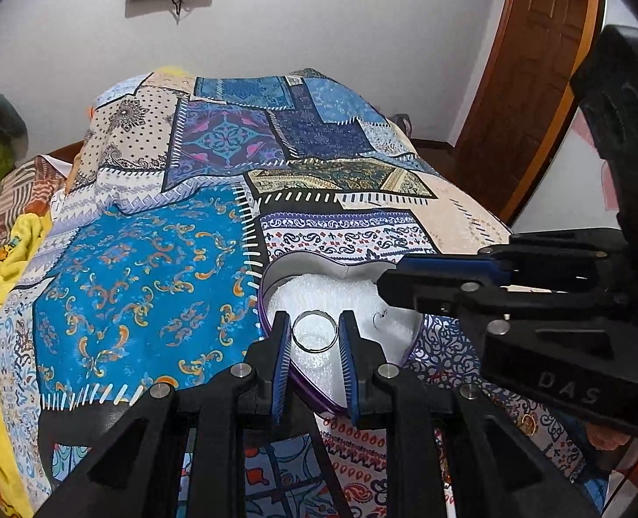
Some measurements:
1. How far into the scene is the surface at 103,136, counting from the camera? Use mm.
338 mm.
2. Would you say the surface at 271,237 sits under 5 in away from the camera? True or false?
False.
